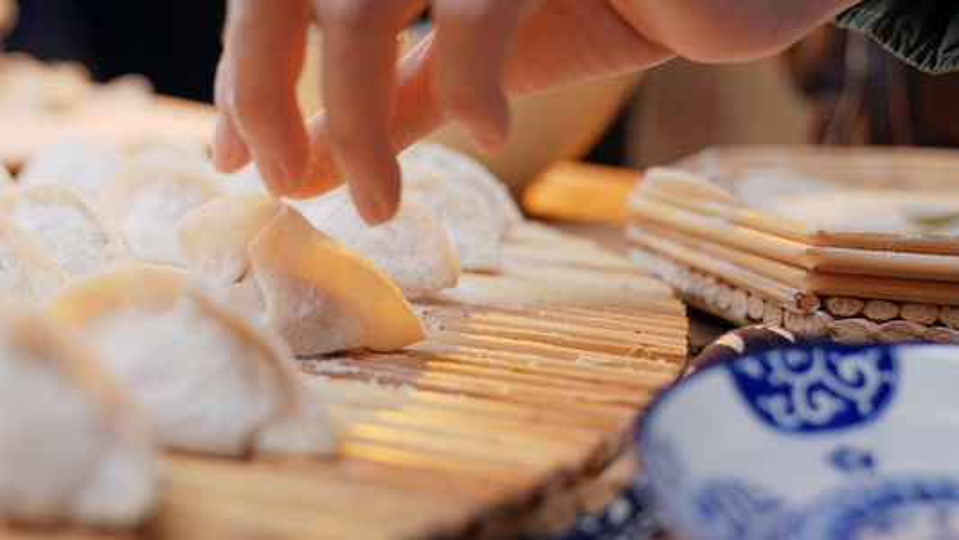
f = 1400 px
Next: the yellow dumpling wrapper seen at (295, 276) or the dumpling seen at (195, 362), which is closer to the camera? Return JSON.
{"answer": "dumpling"}
